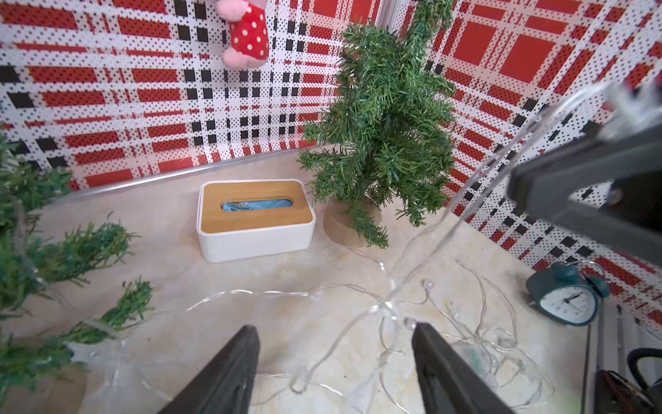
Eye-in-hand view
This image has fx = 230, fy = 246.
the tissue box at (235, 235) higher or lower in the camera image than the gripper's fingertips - Higher.
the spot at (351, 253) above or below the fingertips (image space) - Above.
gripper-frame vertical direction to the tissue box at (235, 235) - Down.
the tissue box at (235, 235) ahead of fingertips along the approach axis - 0.23 m.
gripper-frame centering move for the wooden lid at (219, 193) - Left by 0.19 m, down by 0.07 m.
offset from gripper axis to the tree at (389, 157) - Right by 0.07 m, up by 0.01 m.
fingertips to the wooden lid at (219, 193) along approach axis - 0.30 m.
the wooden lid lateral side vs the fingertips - Left.
